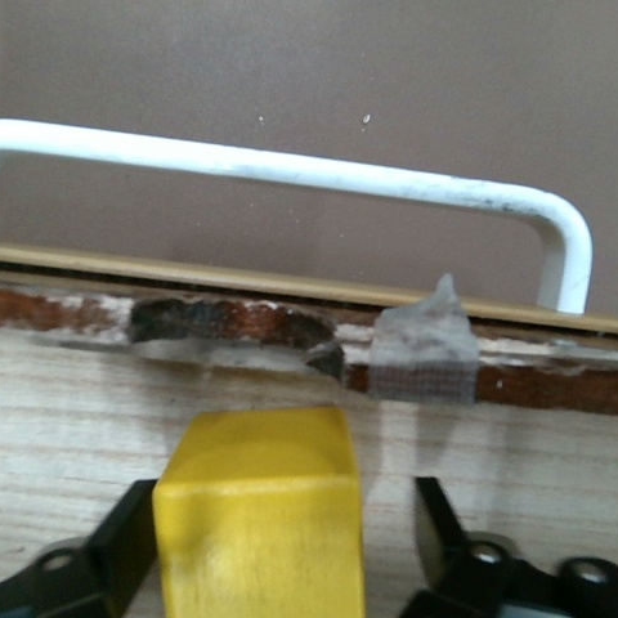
Question: In a selfie-style mirrored version of this photo, is the pale light-wood drawer tray at pixel x=61, y=412 on the right side?
Answer: yes

Question: To hold on to the part of the pale light-wood drawer tray at pixel x=61, y=412 with a single half-width crop, which side should I cut away, right or left?
Answer: right

